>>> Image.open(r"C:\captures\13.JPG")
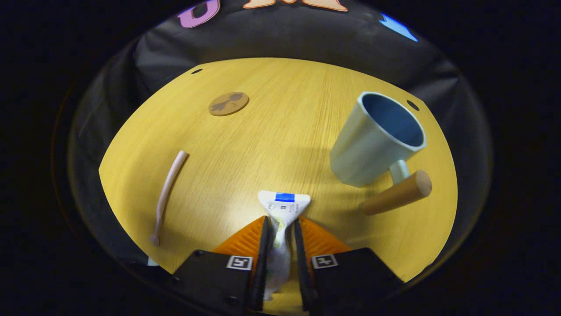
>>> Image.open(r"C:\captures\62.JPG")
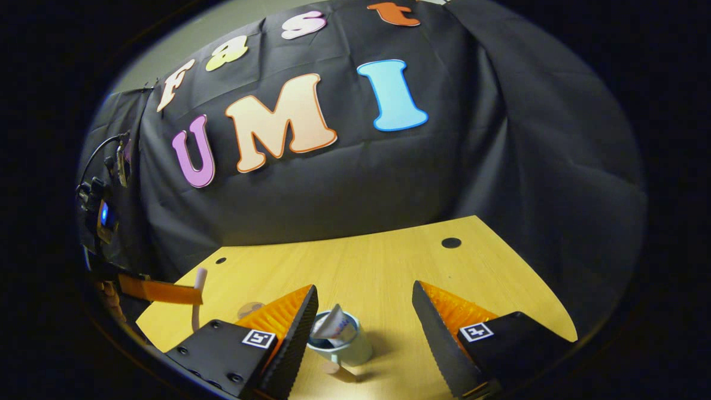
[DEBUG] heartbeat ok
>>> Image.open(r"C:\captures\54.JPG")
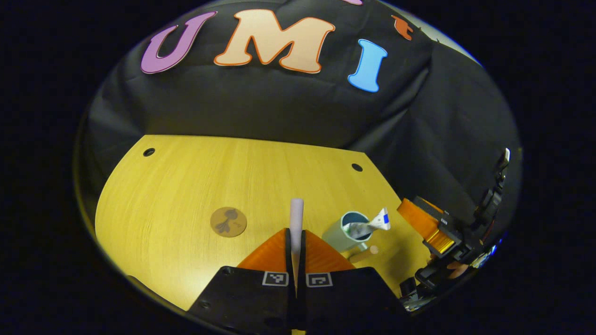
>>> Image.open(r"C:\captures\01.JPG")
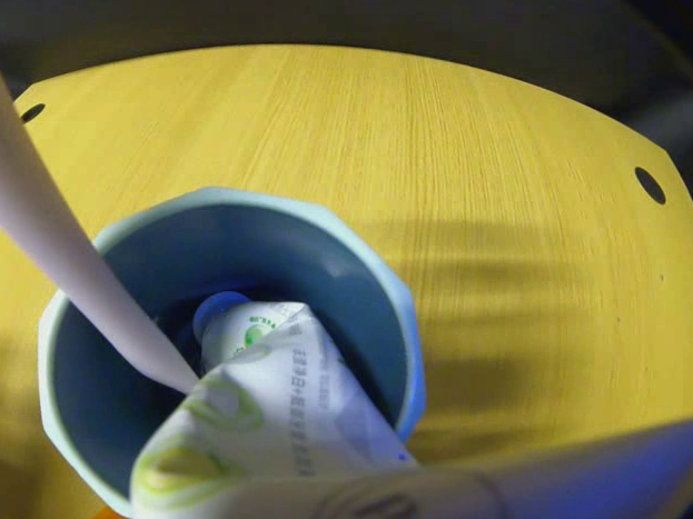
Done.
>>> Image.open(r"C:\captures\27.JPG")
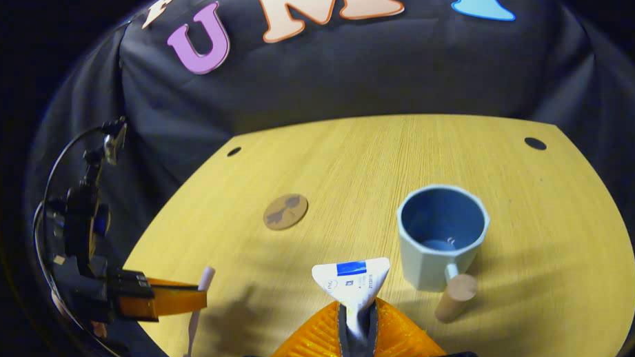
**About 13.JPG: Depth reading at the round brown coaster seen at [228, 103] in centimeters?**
24.8 cm

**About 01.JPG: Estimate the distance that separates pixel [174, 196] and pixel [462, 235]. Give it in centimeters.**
22.3 cm

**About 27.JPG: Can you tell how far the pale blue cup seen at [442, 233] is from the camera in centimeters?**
21.4 cm

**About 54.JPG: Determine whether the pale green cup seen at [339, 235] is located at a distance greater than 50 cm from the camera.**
No

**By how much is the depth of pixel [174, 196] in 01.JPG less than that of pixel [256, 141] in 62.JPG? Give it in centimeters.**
30.5 cm

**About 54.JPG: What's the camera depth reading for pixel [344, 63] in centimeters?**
41.6 cm

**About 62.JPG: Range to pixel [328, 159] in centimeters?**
57.9 cm

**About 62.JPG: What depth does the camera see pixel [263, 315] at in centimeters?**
8.7 cm

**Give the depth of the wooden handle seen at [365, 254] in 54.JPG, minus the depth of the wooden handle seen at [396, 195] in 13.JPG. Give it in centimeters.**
18.1 cm

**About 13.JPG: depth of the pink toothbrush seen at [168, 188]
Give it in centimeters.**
16.1 cm

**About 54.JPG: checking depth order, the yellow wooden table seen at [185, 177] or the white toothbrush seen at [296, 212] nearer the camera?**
The white toothbrush

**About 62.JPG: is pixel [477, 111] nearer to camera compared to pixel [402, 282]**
No

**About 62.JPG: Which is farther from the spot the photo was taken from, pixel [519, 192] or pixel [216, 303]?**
Pixel [519, 192]

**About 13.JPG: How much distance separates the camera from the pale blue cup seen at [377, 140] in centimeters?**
8.9 cm

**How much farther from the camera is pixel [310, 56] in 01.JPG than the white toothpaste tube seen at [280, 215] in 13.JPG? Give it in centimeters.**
23.1 cm

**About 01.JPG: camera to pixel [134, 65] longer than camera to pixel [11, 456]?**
Yes

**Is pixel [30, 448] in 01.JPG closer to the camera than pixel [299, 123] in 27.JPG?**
Yes

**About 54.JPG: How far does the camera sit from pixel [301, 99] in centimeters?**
50.6 cm

